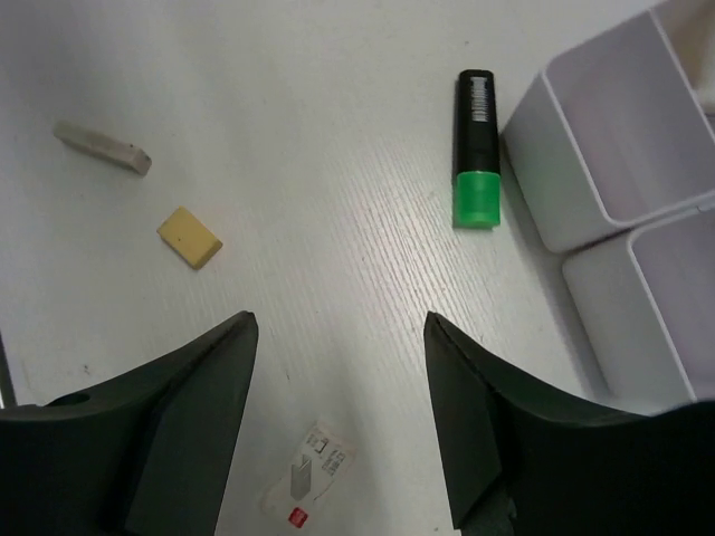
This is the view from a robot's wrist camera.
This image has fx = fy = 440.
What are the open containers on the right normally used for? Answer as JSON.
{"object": "open containers", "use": "holding and storing small items"}

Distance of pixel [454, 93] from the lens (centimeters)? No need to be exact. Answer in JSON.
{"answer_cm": 29}

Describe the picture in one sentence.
Two dark gripper fingers reach over a pale surface with a small yellow block, a greyish bar, a black and green marker, a whitish printed piece with a red mark, and white open containers at the right.

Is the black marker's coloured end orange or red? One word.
Green

